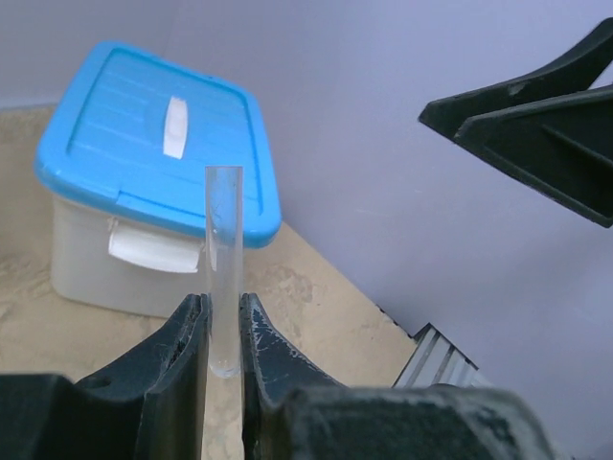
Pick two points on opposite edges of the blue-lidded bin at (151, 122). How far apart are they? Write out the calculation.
Physical size ≈ 21.9 cm
Edge pixels: (38, 148), (273, 237)
Size in the image = √((273 − 38)² + (237 − 148)²) = 251 px
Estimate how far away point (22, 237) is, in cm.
50.3
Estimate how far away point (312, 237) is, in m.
0.78
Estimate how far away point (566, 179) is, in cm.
19.6
